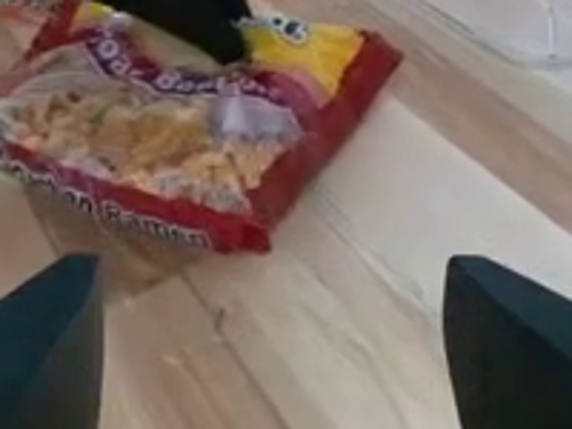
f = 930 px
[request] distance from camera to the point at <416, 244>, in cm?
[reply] Approximately 29.4 centimetres.
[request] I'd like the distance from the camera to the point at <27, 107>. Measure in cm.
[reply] Approximately 34.7 centimetres.
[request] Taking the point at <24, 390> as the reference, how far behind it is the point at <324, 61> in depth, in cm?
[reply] Approximately 26.3 centimetres.
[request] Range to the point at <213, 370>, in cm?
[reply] Approximately 27.2 centimetres.
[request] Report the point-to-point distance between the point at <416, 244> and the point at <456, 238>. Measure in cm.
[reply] Approximately 1.2 centimetres.
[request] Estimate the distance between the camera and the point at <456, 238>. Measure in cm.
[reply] Approximately 29.3 centimetres.
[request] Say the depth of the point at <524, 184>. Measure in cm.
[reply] Approximately 30.5 centimetres.
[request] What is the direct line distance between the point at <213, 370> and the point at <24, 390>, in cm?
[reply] Approximately 20.0 centimetres.
